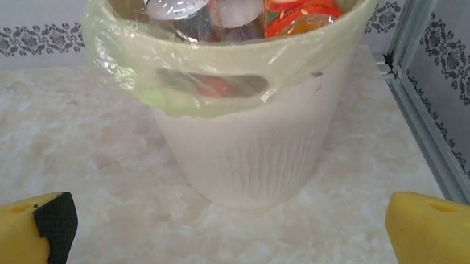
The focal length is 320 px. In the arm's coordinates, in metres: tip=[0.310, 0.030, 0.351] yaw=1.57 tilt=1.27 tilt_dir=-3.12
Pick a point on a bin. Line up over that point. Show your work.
Bin: pixel (246, 149)
Spot straight below the gripper: below the picture
Offset right in the picture ≈ 0.003 m
Offset up in the picture ≈ 0.142 m
Picture right, in the arm's axes = (cos(yaw), sin(yaw)) = (cos(1.57), sin(1.57)) = (0.001, 1.000)
Picture up, in the arm's axes = (-sin(yaw), cos(yaw)) = (-1.000, 0.001)
Move = offset right * picture right + offset up * picture up = 0.003 * (0.001, 1.000) + 0.142 * (-1.000, 0.001) = (-0.142, 0.003) m
Target = tip + move = (0.310, 0.030) + (-0.142, 0.003) = (0.168, 0.033) m
Length of the move = sqrt((-0.142)^2 + 0.003^2) = 0.142 m
Lined up before the move (within 0.02 m)? 0.142 >= 0.02, so no
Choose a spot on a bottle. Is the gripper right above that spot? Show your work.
Bottle: pixel (302, 5)
Spot straight below the gripper: below the picture
Offset right in the picture ≈ 0.052 m
Offset up in the picture ≈ 0.170 m
Picture right, in the arm's axes = (cos(yaw), sin(yaw)) = (cos(1.57), sin(1.57)) = (0.001, 1.000)
Picture up, in the arm's axes = (-sin(yaw), cos(yaw)) = (-1.000, 0.001)
Move = offset right * picture right + offset up * picture up = 0.052 * (0.001, 1.000) + 0.170 * (-1.000, 0.001) = (-0.170, 0.052) m
Target = tip + move = (0.310, 0.030) + (-0.170, 0.052) = (0.140, 0.082) m
Length of the move = sqrt((-0.170)^2 + 0.052^2) = 0.178 m
Lined up (within 0.02 m)? 0.178 >= 0.02, so no
